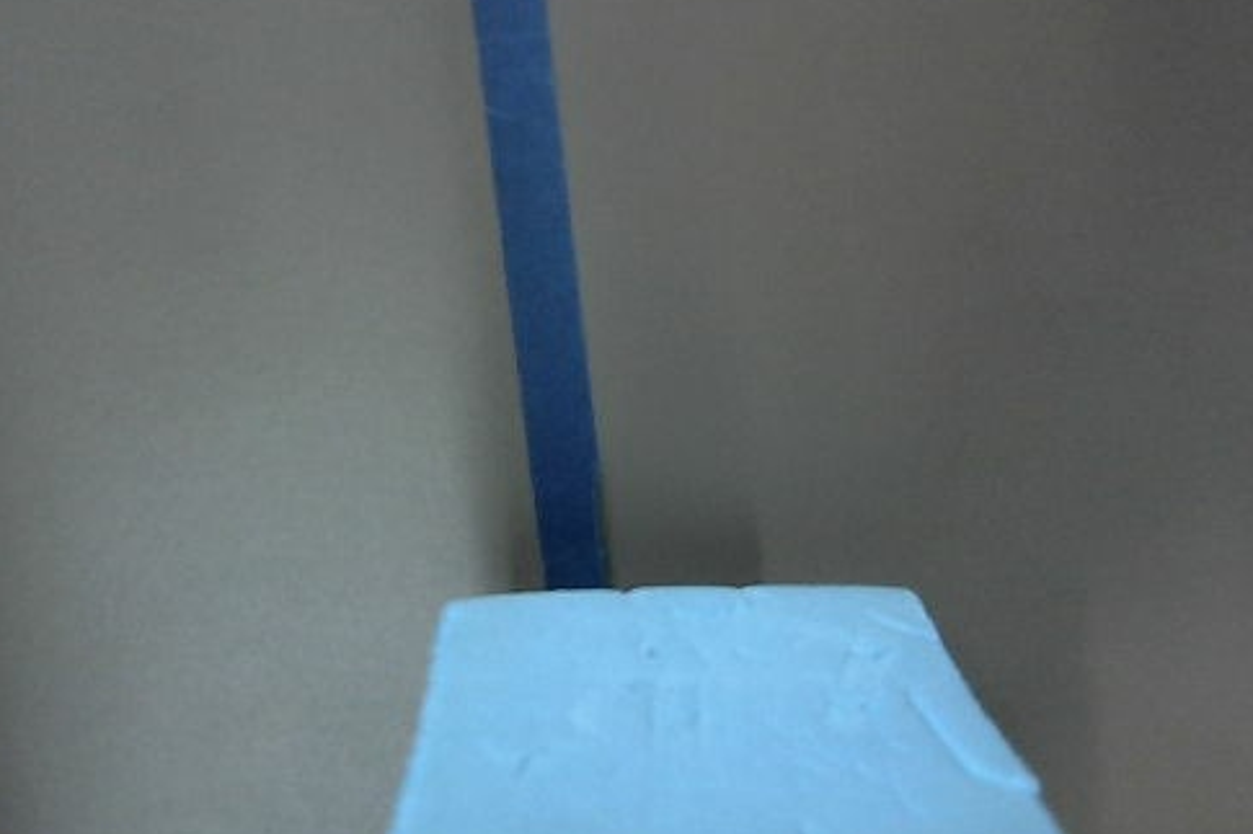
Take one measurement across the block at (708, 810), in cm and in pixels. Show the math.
Real size: about 5.9 cm
Opposite edges: (396, 810), (1045, 810)
Apparent size = 1045 - 396 = 649 px
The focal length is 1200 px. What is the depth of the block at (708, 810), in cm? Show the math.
Distance from the camera = focal length * real size / apparent size = 1200 * 5.9 / 649 = 10.9 cm
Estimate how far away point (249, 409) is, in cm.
17.3
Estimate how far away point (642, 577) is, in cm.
17.5
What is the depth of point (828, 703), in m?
0.129
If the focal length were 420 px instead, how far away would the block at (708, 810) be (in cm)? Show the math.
Distance from the camera = focal length * real size / apparent size = 420 * 5.9 / 649 = 3.8 cm
